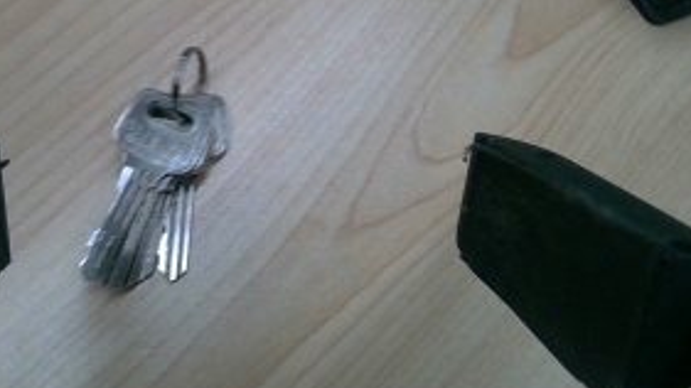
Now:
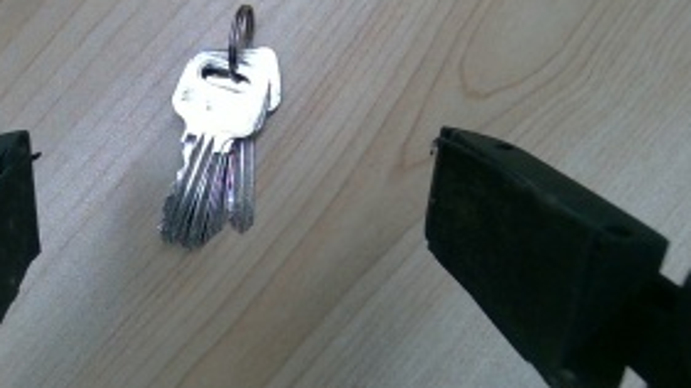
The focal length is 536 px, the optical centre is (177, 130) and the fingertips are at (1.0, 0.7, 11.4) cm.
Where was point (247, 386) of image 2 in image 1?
out of view
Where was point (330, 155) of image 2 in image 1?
[274, 209]
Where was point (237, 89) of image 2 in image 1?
[181, 129]
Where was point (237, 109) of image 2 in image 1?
[179, 147]
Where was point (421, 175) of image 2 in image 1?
[372, 236]
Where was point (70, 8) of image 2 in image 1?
[34, 48]
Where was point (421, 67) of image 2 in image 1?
[373, 129]
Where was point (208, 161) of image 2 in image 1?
[142, 198]
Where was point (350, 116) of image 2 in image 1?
[297, 171]
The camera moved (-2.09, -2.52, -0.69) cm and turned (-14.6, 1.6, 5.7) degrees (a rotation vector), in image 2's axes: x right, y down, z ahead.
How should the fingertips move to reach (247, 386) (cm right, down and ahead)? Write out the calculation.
Same point in image 1: out of view, so can't triangulate
Depth ≈ 14.3 cm
Right of the camera = (x − centre x) × depth / focal length = (247 − 177) × 14.3 / 536 = 1.9 cm
Down from the camera = (y − centre y) × depth / focal length = (386 − 130) × 14.3 / 536 = 6.8 cm
From the fingertips = (right, down, depth) − fingertips = (1.9, 6.8, 14.3) − (1.0, 0.7, 11.4) = (0.9, 6.1, 2.9) cm
Between the fingers? no
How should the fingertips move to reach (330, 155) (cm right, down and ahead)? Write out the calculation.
Same point in image 1: (274, 209)
Lens distortion: small
Corrected for the turn = (274, 209) rotated by (14.6, -1.6, -5.7) degrees = (259, 63)
Parallax in y = 63 − 155 = -92 px
Pixels from centre = 63 − 130 = -67 px
Depth = (focal length × move down − pixels from centre × move ahead) / parallax = (536 × (-2.52) − (-67) × (-0.69)) / (-92) = (-1350.72 − 46.23) / (-92) = -1396.95 / (-92) = 15.2 cm
Right of the camera = (x − centre x) × depth / focal length = (330 − 177) × 15.2 / 536 = 4.3 cm
Down from the camera = (y − centre y) × depth / focal length = (155 − 130) × 15.2 / 536 = 0.7 cm
From the fingertips = (right, down, depth) − fingertips = (4.3, 0.7, 15.2) − (1.0, 0.7, 11.4) = (3.3, 0.0, 3.8) cm
Between the fingers? no
